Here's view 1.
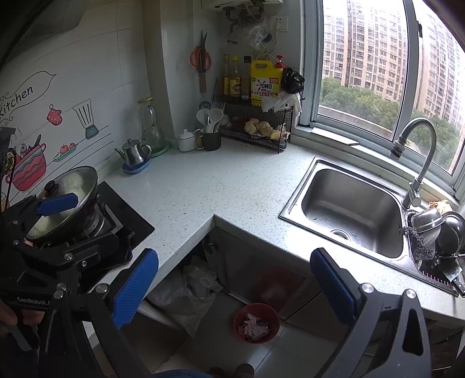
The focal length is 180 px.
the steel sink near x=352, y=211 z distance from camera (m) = 0.659
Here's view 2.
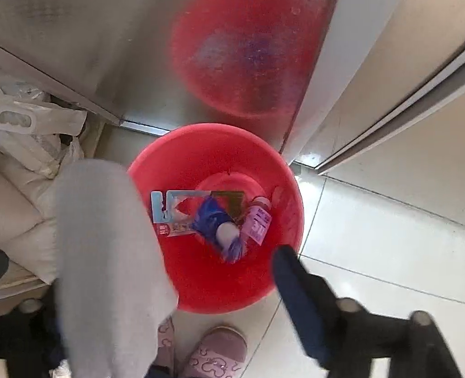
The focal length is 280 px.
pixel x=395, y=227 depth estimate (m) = 0.473
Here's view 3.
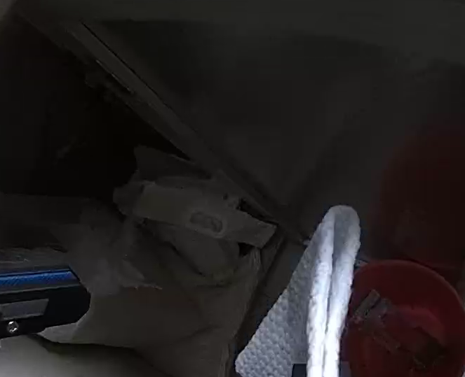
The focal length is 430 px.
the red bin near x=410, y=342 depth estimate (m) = 0.607
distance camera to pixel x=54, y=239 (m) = 0.514
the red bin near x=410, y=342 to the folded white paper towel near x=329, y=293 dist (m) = 0.583
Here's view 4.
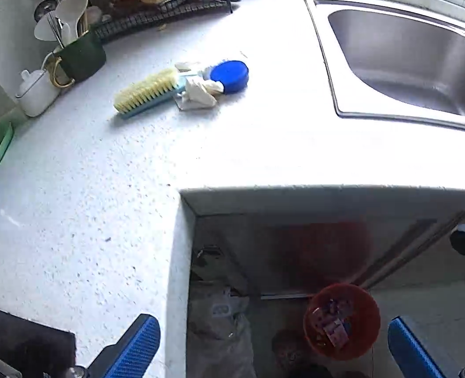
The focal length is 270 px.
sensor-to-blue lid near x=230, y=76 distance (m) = 0.286
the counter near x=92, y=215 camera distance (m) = 0.237
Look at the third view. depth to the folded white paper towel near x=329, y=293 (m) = 0.127
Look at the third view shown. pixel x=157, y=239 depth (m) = 0.661
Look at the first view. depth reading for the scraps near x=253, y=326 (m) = 0.690
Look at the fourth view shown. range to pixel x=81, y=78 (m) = 0.417
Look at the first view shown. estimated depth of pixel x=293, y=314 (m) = 0.616
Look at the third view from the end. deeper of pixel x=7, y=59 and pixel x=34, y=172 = pixel x=34, y=172
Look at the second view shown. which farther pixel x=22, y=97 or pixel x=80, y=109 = pixel x=80, y=109
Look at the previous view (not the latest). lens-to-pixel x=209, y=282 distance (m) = 0.706
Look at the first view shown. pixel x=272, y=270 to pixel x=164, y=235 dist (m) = 0.311
